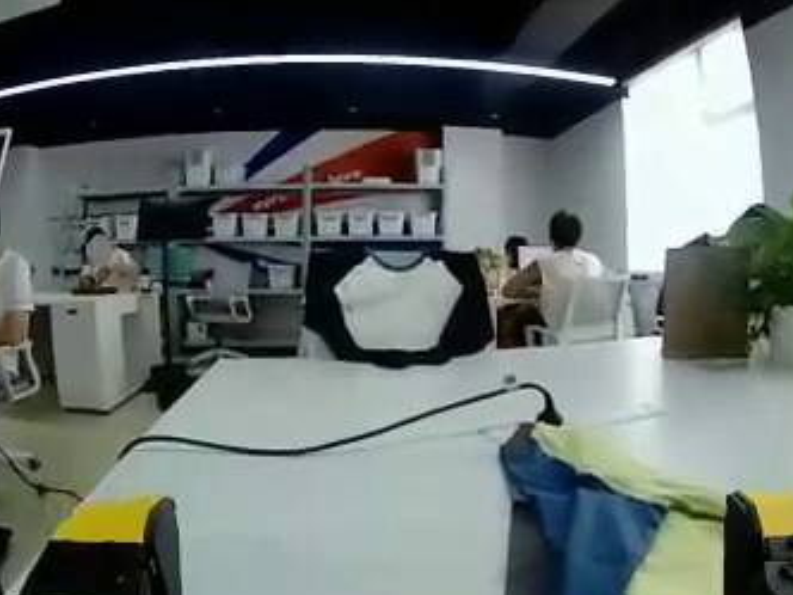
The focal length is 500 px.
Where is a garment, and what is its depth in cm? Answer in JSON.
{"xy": [395, 307], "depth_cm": 125.1}
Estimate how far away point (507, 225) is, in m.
5.47
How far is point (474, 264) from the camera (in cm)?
134.3
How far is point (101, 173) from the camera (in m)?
4.67
